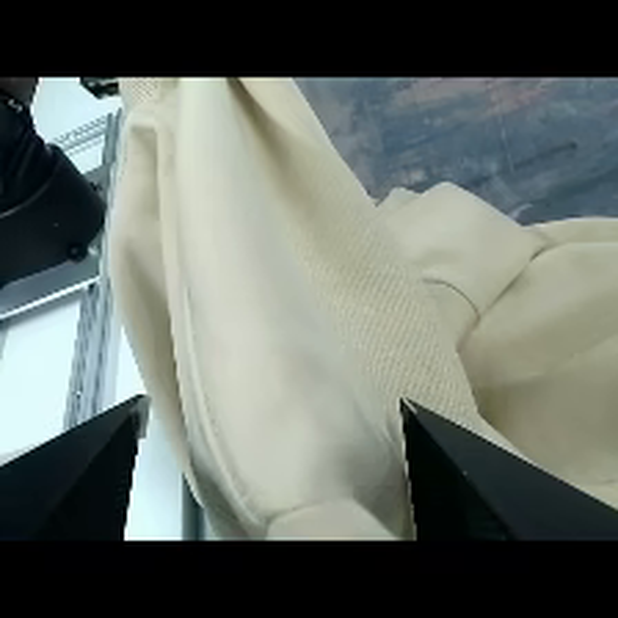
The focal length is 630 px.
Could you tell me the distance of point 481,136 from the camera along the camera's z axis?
0.517 meters

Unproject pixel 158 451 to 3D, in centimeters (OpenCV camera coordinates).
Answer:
(-8.0, 7.7, 45.7)

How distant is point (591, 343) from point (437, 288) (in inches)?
3.64

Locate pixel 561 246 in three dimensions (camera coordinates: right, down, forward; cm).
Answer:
(19.0, -6.3, 41.0)

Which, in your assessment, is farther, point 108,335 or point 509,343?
point 108,335

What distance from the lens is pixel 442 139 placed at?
535 millimetres

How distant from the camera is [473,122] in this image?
0.532 m

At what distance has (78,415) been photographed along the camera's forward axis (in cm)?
51.1

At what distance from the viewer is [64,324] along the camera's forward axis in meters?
0.595

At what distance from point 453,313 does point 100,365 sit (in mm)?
300

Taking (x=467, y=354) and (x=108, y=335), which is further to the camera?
(x=108, y=335)

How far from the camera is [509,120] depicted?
0.516 metres

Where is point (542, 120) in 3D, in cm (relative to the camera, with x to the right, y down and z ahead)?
(21.5, -17.7, 49.9)

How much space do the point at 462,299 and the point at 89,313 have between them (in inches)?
13.67

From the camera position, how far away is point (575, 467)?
306 mm

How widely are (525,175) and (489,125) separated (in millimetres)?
74

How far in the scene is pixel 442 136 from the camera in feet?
1.763

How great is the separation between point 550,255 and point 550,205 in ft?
0.197

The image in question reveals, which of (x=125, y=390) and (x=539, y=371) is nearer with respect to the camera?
(x=539, y=371)

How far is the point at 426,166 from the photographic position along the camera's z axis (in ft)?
1.708

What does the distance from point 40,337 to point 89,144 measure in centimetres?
31.8
